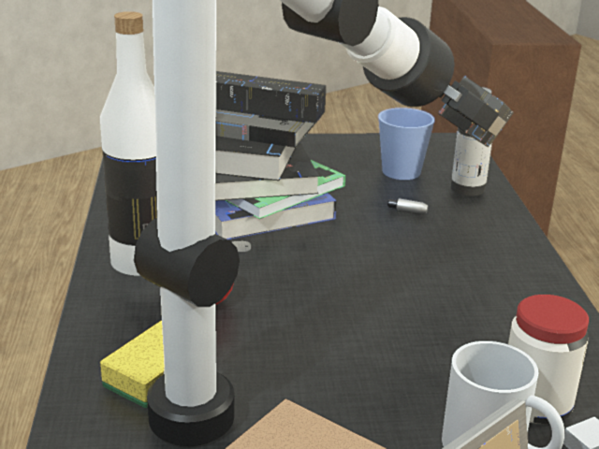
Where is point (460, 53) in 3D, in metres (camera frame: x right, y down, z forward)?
(0.442, -0.468, 2.477)

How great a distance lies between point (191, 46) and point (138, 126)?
34.1cm

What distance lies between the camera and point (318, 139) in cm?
146.3

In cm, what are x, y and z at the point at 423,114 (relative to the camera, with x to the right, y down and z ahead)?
(18.4, -16.4, 134.4)

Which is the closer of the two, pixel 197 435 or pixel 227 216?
pixel 197 435

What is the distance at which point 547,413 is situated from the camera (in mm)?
757

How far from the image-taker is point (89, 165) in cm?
320.3

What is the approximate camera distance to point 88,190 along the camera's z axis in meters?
3.022

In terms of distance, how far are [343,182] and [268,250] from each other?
6.72 inches

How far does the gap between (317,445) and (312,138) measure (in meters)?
0.849

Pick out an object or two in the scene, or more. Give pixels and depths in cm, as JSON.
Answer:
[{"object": "cup", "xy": [403, 141], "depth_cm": 129.8}, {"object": "jar", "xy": [552, 348], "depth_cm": 80.9}]

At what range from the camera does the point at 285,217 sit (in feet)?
3.881

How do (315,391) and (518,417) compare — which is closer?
(518,417)

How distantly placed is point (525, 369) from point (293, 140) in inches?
18.64

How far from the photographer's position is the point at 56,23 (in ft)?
10.037

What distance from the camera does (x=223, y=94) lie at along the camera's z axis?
1202 mm

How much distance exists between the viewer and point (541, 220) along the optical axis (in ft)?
7.989

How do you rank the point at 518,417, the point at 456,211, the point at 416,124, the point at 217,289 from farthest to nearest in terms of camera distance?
1. the point at 416,124
2. the point at 456,211
3. the point at 217,289
4. the point at 518,417
